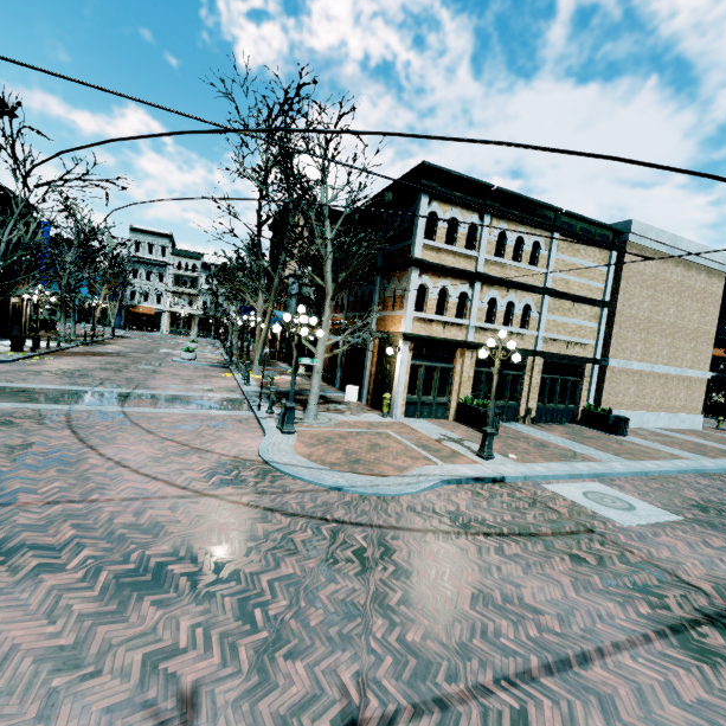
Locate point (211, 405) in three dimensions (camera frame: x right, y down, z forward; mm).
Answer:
(-5531, 1544, 13757)

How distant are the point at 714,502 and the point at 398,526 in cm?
928

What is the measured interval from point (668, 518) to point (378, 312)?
11.9 metres

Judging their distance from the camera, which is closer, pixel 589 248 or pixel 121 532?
pixel 121 532

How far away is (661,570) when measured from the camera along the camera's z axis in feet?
20.6

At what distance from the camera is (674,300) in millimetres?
21203

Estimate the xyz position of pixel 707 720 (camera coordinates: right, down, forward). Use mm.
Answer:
(3225, 3348, 3639)

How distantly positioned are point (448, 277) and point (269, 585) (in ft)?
42.8

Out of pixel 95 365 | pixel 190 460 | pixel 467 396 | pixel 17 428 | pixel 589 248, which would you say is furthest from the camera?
pixel 95 365

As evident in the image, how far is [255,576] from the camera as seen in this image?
485 centimetres

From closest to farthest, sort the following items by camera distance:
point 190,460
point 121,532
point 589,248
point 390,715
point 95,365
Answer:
point 390,715 < point 121,532 < point 190,460 < point 589,248 < point 95,365

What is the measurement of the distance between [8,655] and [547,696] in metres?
4.94

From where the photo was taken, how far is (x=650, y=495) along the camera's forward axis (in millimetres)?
9976

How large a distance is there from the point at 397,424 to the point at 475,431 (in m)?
3.07

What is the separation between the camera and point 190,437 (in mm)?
9860

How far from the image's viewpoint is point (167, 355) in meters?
27.9

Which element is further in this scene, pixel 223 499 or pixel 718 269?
pixel 718 269

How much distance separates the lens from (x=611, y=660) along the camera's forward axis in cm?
422

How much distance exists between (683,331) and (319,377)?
71.7 feet

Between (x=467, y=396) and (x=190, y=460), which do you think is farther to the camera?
(x=467, y=396)

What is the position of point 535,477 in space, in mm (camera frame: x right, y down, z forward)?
(4496, 2987, 9974)

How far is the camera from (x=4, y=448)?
769 centimetres

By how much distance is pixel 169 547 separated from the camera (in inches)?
205
